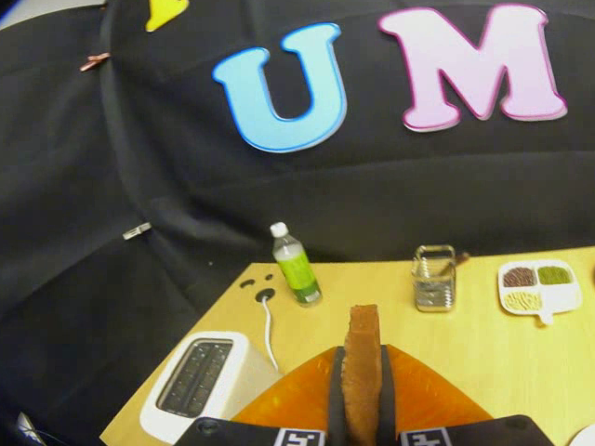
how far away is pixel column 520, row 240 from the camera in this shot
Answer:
Pixel column 520, row 240 sits about 22.0 in away.
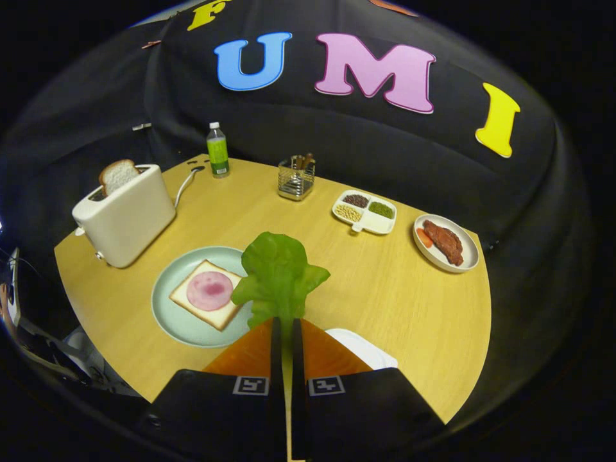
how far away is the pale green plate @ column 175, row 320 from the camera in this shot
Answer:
The pale green plate @ column 175, row 320 sits about 9.6 in away.
